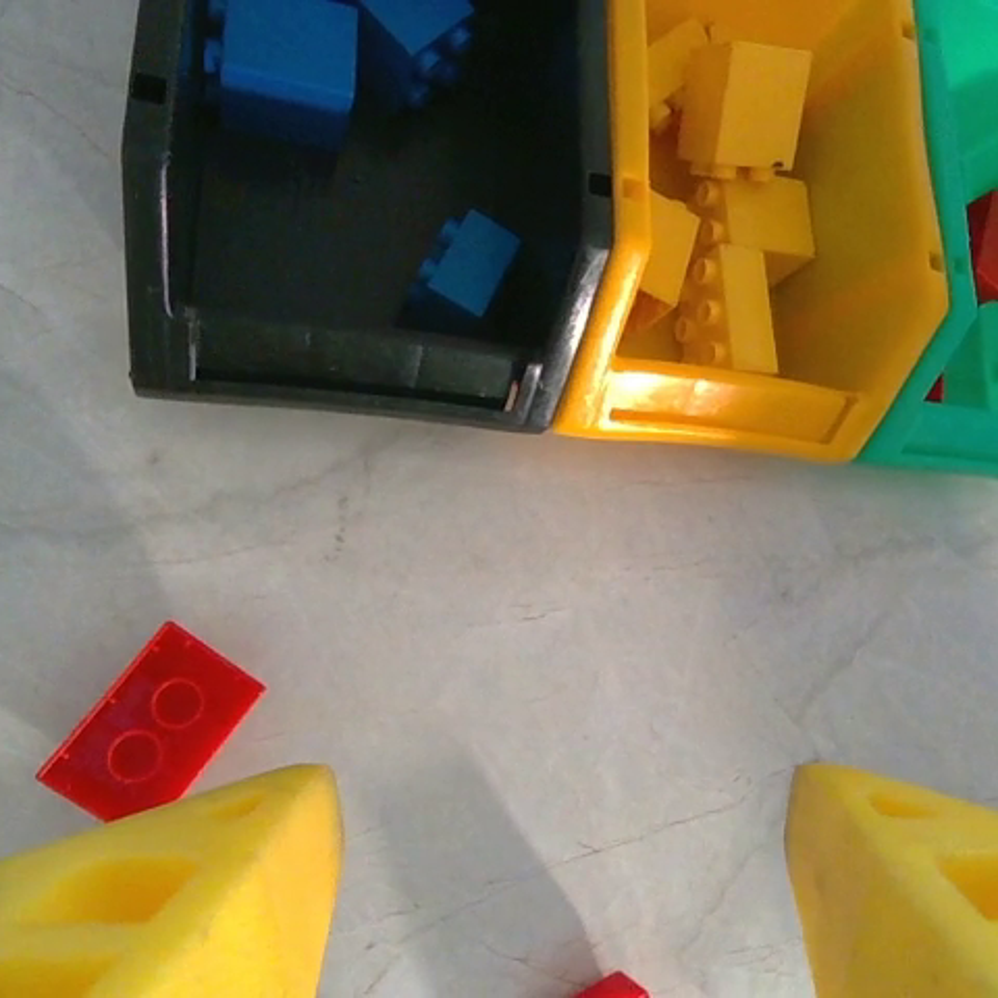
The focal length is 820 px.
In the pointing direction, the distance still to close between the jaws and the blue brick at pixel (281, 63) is 20.8 cm.
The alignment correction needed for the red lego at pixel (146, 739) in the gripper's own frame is 10.7 cm left and 7.5 cm down.
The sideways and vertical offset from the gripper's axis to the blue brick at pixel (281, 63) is 8.3 cm left and 8.4 cm up.
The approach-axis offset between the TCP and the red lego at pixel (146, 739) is 9.3 cm.
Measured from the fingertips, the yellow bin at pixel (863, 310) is 24.8 cm away.
